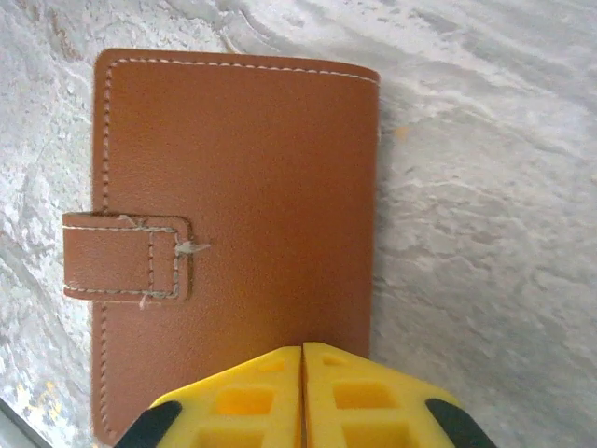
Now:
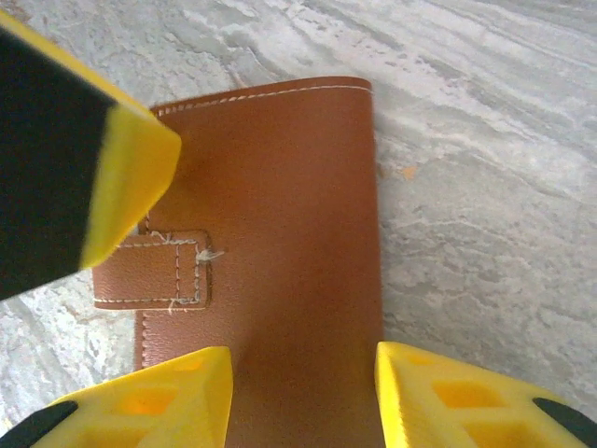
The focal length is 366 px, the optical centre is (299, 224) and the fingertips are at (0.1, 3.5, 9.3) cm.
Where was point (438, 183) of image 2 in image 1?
[431, 143]
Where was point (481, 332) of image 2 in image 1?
[473, 296]
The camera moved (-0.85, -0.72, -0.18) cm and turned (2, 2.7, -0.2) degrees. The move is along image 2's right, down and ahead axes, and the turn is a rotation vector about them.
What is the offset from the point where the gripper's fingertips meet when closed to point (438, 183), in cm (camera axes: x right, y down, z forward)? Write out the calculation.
In image 1: (431, 143)
Lens distortion: small
With the camera's turn undone = (431, 143) rotated by (-2, -2.7, 0.2) degrees = (411, 158)
Shift in x = 411 − 438 = -27 px
Pixels from centre = 411 − 299 = 112 px
Depth = (focal length × move right − pixels from centre × move ahead) ÷ shift = (366 × (-0.85) − 112 × (-0.18)) ÷ (-27) = (-311.1 − (-20.16)) ÷ (-27) = -290.94 ÷ (-27) = 10.8 cm
Right of the camera = (x − centre x) × depth ÷ focal length = (438 − 299) × 10.8 ÷ 366 = 4.1 cm
Down from the camera = (y − centre y) × depth ÷ focal length = (183 − 224) × 10.8 ÷ 366 = -1.2 cm
From the fingertips = (right, down, depth) − fingertips = (4.1, -1.2, 10.8) − (0.1, 3.5, 9.3) = (4.0, -4.7, 1.5) cm
Between the fingers? no
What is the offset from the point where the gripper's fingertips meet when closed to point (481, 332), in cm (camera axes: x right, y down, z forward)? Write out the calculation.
In image 1: (473, 296)
Lens distortion: small
With the camera's turn undone = (473, 296) rotated by (-2, -2.7, 0.2) degrees = (453, 308)
Shift in x = 453 − 481 = -28 px
Pixels from centre = 453 − 299 = 154 px
Depth = (focal length × move right − pixels from centre × move ahead) ÷ shift = (366 × (-0.85) − 154 × (-0.18)) ÷ (-28) = (-311.1 − (-27.72)) ÷ (-28) = -283.38 ÷ (-28) = 10.1 cm
Right of the camera = (x − centre x) × depth ÷ focal length = (481 − 299) × 10.1 ÷ 366 = 5.0 cm
Down from the camera = (y − centre y) × depth ÷ focal length = (332 − 224) × 10.1 ÷ 366 = 3.0 cm
From the fingertips = (right, down, depth) − fingertips = (5.0, 3.0, 10.1) − (0.1, 3.5, 9.3) = (4.9, -0.5, 0.8) cm
Between the fingers? maybe
